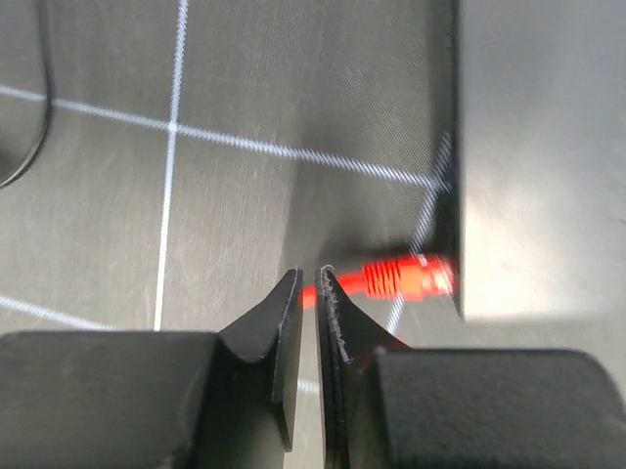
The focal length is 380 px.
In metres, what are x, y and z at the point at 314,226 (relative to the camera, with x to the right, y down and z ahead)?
(0.000, -0.003, 0.161)

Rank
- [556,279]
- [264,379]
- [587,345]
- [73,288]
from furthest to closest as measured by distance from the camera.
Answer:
[73,288] → [587,345] → [556,279] → [264,379]

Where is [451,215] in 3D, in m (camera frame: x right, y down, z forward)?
(0.054, -0.007, 0.150)

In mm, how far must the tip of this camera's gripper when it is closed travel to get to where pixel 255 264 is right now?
31

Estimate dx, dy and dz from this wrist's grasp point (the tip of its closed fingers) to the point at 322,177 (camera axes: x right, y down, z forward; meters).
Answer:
(0.006, -0.041, 0.005)

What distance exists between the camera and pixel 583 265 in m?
0.124

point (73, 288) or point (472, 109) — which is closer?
point (472, 109)

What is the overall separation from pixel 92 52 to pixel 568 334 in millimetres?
227

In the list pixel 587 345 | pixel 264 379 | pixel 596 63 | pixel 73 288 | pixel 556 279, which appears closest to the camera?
pixel 264 379

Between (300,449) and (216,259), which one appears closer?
(216,259)

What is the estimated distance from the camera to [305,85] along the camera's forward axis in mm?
145

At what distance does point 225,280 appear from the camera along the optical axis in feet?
0.574

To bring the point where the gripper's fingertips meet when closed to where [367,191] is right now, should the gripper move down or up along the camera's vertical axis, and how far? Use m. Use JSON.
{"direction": "up", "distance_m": 0.035}

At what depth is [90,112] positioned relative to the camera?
0.162 metres

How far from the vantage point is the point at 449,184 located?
0.481 feet

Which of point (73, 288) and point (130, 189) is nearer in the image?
point (130, 189)

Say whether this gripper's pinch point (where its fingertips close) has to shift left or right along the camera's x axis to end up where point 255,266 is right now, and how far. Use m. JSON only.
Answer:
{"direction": "left", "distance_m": 0.023}

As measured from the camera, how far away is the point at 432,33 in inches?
5.24

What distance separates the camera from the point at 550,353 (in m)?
0.034

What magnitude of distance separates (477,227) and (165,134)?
12.7cm

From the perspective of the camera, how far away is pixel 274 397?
0.238ft

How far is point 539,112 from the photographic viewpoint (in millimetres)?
113

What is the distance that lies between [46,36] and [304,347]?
0.172 metres

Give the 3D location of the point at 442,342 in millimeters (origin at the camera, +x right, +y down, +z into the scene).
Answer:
(56, 47, 166)

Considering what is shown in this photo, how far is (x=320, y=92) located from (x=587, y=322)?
14.1 cm

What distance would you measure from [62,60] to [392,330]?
18.1cm

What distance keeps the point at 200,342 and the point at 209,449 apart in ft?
0.050
